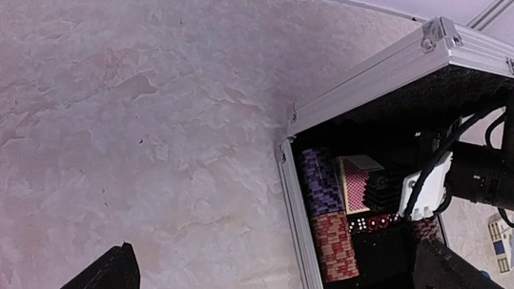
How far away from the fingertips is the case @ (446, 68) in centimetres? 15.5
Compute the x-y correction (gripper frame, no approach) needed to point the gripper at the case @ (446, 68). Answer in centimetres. right by 10.6 and up by 2.3
